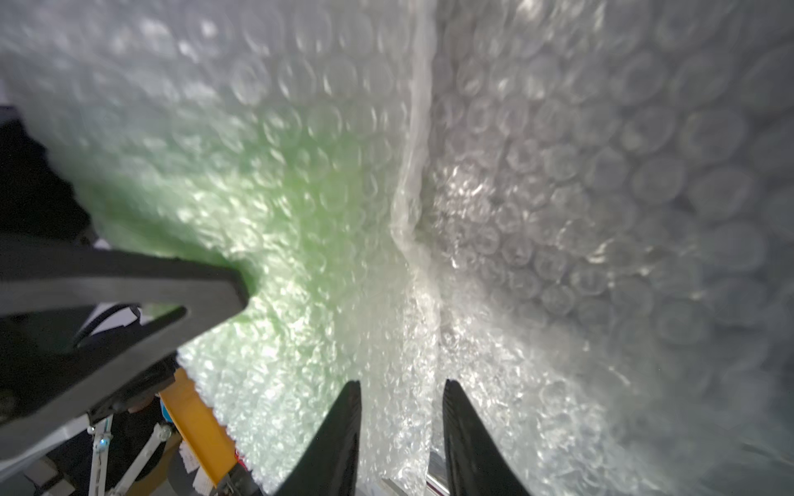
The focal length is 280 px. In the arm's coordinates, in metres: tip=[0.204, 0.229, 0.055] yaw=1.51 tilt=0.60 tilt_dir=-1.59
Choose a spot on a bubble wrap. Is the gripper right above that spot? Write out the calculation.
Bubble wrap: at (489, 190)
Spot straight below the gripper: (447, 332)
Offset right in the picture ≈ 0.008 m
Offset up in the picture ≈ 0.061 m
Picture right, in the arm's axes = (cos(yaw), sin(yaw)) = (cos(1.51), sin(1.51)) = (0.061, 0.998)
Picture up, in the arm's axes = (-sin(yaw), cos(yaw)) = (-0.998, 0.061)
Move = offset right × picture right + offset up × picture up = 0.008 × (0.061, 0.998) + 0.061 × (-0.998, 0.061) = (-0.060, 0.012) m
New position = tip + move = (0.204, 0.229) + (-0.060, 0.012) = (0.144, 0.241) m
Length of the move = √((-0.060)² + 0.012²) = 0.061 m
Lined up (within 0.02 m)? 0.061 ≥ 0.02, so no
